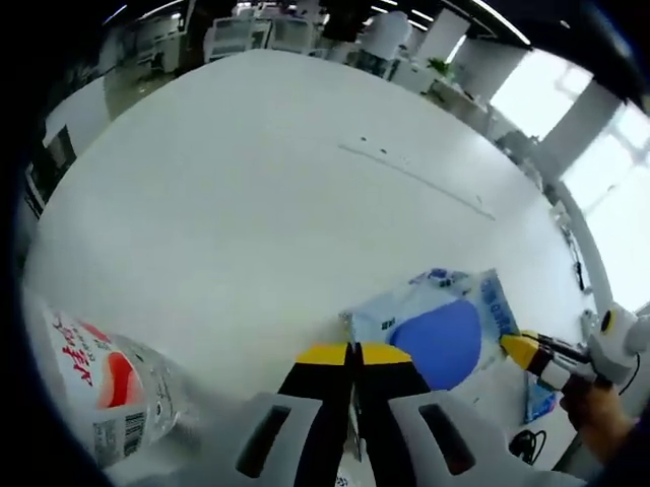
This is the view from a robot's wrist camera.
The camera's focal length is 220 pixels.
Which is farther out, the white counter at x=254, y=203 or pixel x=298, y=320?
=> The white counter at x=254, y=203 is the farther one.
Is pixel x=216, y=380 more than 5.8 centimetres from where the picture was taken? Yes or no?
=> Yes
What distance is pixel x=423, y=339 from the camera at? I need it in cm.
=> Depth: 14.6 centimetres.
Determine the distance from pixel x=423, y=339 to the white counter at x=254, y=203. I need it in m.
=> Estimated: 0.179 metres.
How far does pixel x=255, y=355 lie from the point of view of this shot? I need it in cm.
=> It's roughly 12.0 centimetres from the lens.
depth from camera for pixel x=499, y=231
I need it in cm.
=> Roughly 30.8 centimetres from the viewpoint.
